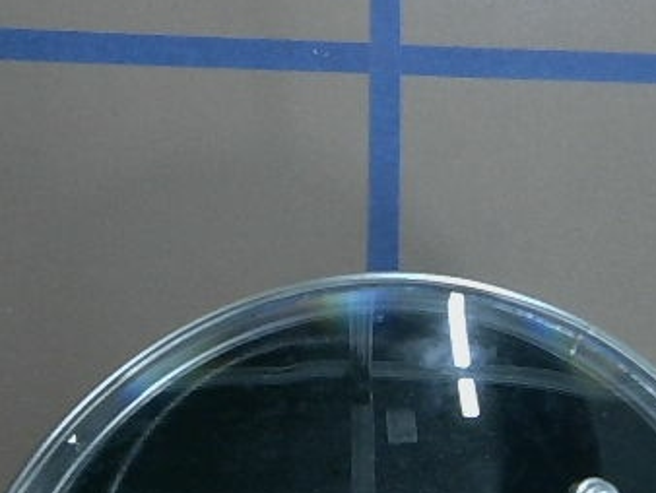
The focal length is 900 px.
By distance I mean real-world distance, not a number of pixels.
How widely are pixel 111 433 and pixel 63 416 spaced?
0.057m

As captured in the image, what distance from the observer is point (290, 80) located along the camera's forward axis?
0.283 metres

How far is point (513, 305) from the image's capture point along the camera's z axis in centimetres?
22.8

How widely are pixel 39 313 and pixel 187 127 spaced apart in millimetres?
72

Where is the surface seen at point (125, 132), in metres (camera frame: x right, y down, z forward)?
(-0.062, -0.035, 0.279)

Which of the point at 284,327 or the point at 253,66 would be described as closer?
the point at 284,327

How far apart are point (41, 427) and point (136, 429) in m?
0.055

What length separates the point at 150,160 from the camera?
27.9 cm

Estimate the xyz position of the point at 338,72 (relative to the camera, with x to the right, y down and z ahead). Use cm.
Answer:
(0.3, -5.5, 28.4)

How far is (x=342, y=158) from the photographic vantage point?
0.925ft

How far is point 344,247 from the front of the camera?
280 mm

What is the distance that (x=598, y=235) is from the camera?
28.4 centimetres

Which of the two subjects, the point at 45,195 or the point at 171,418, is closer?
the point at 171,418

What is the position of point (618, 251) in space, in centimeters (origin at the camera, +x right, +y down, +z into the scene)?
(9.2, 0.2, 28.4)

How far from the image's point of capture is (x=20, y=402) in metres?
0.271

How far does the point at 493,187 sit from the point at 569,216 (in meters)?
0.026

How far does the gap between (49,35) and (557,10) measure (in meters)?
0.161

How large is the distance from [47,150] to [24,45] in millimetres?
34

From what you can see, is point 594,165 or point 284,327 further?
point 594,165

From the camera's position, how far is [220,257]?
0.277 m

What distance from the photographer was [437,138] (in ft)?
0.932
